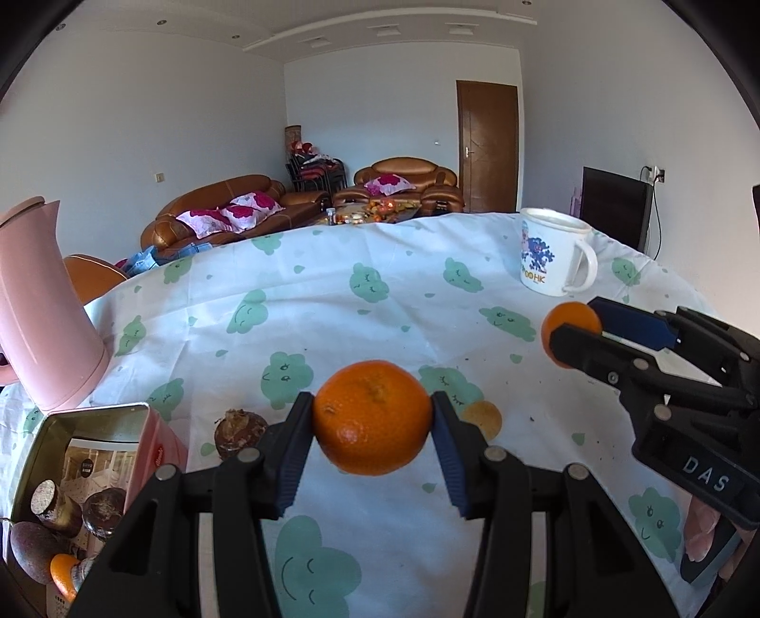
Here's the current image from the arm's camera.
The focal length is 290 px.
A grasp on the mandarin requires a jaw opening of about 4 centimeters.
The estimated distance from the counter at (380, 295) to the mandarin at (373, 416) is 25 centimeters.
